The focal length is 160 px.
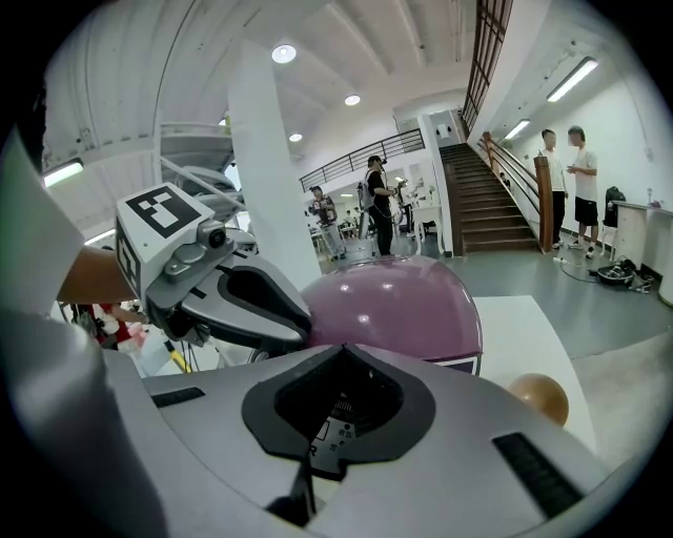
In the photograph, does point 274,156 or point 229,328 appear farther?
point 274,156

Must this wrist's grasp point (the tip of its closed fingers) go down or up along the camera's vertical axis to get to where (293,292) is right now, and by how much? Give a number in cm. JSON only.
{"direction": "up", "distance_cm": 2.8}

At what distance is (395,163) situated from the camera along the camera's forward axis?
510.4 centimetres

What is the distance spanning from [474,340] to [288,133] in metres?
8.396

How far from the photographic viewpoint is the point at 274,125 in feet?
2.357

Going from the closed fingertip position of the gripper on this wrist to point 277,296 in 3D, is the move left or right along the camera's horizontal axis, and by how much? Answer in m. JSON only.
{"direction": "left", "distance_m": 0.057}

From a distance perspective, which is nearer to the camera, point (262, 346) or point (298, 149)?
point (262, 346)

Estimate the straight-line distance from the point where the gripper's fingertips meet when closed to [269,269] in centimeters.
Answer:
10.1

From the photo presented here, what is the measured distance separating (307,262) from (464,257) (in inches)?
84.98

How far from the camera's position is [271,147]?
72.8 cm

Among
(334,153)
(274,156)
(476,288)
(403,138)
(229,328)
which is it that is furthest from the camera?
(334,153)

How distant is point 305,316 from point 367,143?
24.327 ft

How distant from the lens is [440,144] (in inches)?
189.52

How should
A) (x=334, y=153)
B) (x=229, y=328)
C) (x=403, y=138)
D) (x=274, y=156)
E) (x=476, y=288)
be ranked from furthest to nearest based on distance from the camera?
(x=334, y=153) → (x=403, y=138) → (x=476, y=288) → (x=274, y=156) → (x=229, y=328)

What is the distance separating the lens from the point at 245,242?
3.031ft

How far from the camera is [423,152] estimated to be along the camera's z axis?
4469 mm

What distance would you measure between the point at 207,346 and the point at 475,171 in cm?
528.1

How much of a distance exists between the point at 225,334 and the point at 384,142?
739.5cm

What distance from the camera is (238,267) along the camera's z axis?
13.7 cm

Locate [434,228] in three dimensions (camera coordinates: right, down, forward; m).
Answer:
(2.137, -0.928, 3.441)

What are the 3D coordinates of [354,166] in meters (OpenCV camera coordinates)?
(0.411, -4.258, 6.029)

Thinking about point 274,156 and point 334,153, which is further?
point 334,153

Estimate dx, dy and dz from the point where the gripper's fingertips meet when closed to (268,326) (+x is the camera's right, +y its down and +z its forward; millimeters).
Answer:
(-50, -9, 1)

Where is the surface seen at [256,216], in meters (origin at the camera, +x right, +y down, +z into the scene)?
(-0.494, -0.280, 0.792)

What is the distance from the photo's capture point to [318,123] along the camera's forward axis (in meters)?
5.624

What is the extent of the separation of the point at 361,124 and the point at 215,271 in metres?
7.784

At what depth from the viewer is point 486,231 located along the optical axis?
1.973 m
